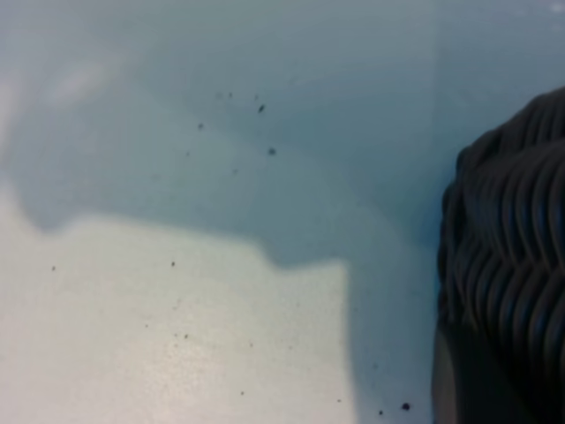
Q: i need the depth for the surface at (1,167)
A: 0.120 metres
